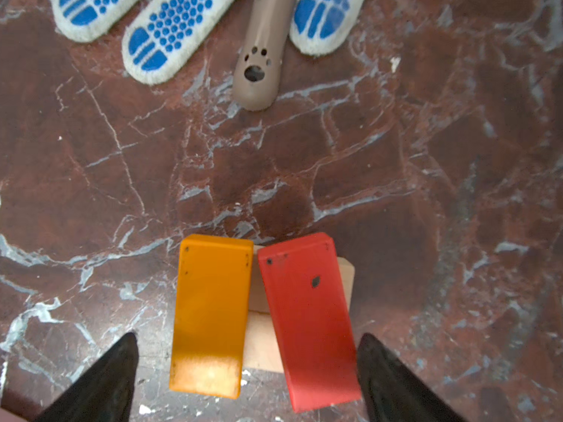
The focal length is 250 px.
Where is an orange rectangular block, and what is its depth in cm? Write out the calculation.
Position in the image: (214, 260)
Endpoints: (175, 312), (246, 319)
Apparent size = √((246 − 175)² + (319 − 312)²) = 71 px
Real size ≈ 2.8 cm
Depth = focal length × real size ÷ apparent size = 250 × 2.8 ÷ 71 = 9.9 cm
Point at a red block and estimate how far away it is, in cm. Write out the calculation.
Position in the image: (299, 263)
Endpoints: (275, 330), (348, 313)
Apparent size = √((348 − 275)² + (330 − 313)²) = 75 px
Real size ≈ 2.8 cm
Depth = focal length × real size ÷ apparent size = 250 × 2.8 ÷ 75 = 9.3 cm
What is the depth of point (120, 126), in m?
0.126
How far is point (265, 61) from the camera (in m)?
0.111
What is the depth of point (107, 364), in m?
0.077
